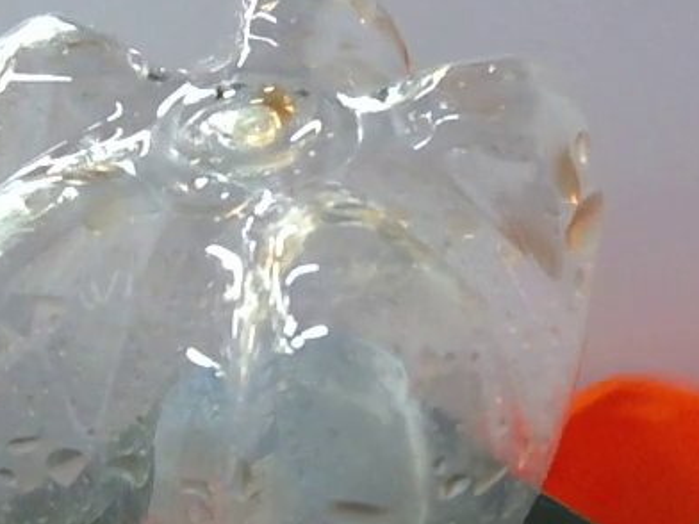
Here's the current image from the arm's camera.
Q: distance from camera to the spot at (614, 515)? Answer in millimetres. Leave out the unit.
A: 658
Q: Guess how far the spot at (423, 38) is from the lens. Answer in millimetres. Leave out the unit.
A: 617
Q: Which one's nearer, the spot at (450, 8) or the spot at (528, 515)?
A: spot at (528, 515)
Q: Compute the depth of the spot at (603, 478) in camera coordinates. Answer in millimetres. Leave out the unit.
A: 644
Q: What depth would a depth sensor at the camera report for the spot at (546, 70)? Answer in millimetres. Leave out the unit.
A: 608
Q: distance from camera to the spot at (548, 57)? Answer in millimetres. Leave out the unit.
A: 605
